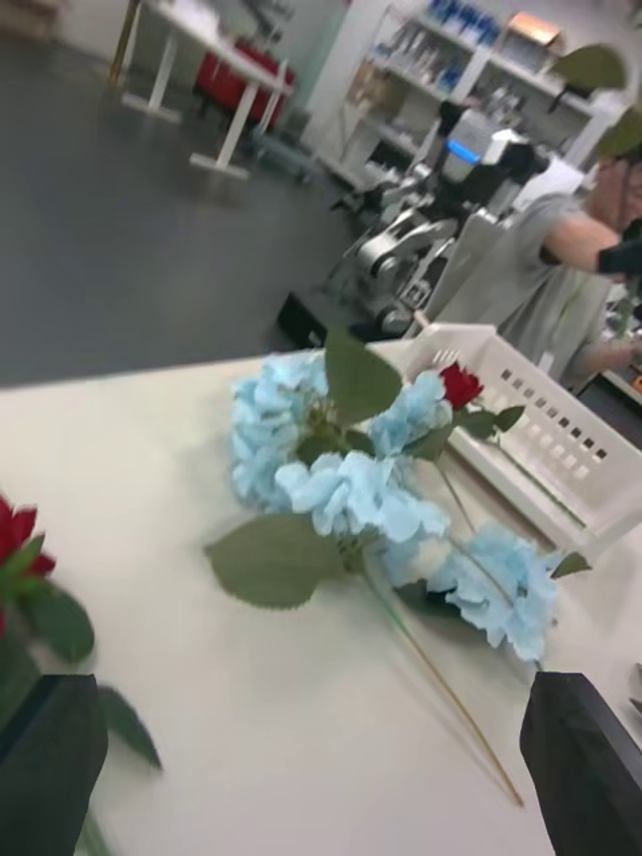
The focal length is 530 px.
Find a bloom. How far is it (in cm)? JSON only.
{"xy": [518, 593], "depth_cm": 42.6}
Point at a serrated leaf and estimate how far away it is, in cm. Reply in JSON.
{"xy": [357, 384], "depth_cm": 47.4}
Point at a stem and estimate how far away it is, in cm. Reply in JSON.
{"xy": [387, 605], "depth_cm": 45.0}
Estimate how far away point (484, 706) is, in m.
0.419
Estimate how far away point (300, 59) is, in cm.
526.5
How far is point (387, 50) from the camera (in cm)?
514.8
